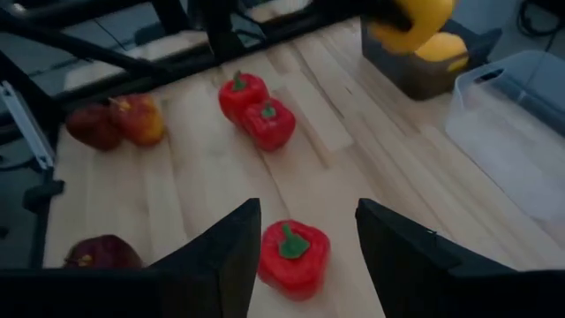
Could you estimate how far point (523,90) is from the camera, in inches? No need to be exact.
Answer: Point (523,90) appears at a camera distance of 17 in.
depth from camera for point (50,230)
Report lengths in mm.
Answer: The estimated depth of point (50,230) from the camera is 417 mm.
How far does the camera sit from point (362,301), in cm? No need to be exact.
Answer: Measured from the camera, point (362,301) is 31 cm away.
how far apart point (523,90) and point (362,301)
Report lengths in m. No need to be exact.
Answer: Point (362,301) lies at a distance from point (523,90) of about 0.39 m.
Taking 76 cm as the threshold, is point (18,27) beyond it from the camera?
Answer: No.
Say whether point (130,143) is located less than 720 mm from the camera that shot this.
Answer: Yes.
